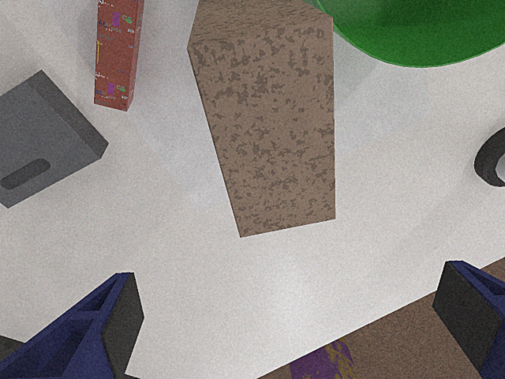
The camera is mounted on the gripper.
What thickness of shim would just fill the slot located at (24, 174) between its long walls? about 15 millimetres
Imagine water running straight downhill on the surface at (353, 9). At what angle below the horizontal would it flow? about 0 deg
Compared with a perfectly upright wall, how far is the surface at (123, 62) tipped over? about 90 deg
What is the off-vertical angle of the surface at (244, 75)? about 90 deg
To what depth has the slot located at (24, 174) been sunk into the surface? about 8 millimetres
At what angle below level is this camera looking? about 53 deg
